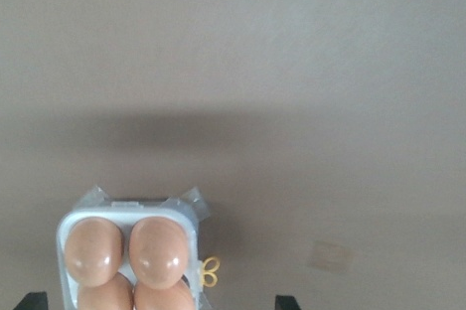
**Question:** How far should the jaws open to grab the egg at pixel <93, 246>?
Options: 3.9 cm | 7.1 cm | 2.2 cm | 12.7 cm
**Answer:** 3.9 cm

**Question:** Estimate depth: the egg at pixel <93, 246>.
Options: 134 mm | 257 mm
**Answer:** 257 mm

